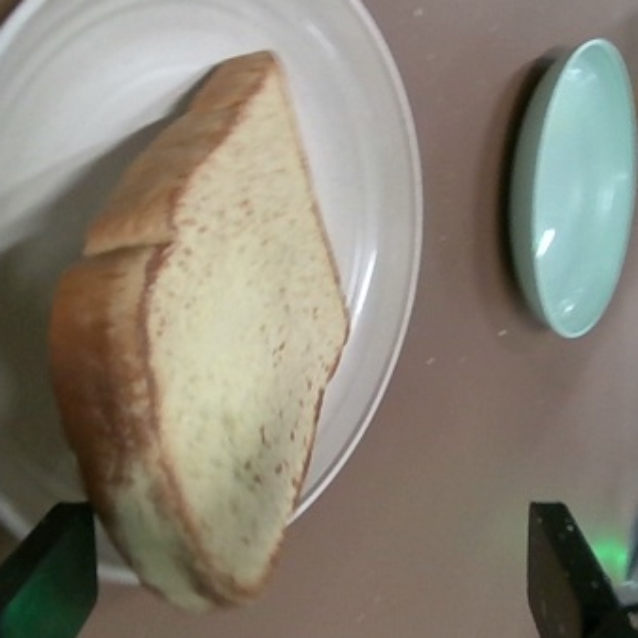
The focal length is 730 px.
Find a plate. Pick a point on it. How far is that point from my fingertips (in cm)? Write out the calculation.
Where the fingertips would meet: pixel (315, 516), depth ≈ 16.4 cm
Plate: pixel (574, 157), depth ≈ 52.8 cm
Forward = object depth − fingertip depth = 52.8 − 16.4 = 36.4 cm
Right of the fingertips ≈ 16.5 cm
Down from the fingertips ≈ -12.2 cm
Total distance = √(forward² + right² + down²) = √(36.4² + 16.5² + (-12.2)²) = 41.8 cm
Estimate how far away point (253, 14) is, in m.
0.247
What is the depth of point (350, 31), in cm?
27.2
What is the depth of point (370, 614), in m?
0.367
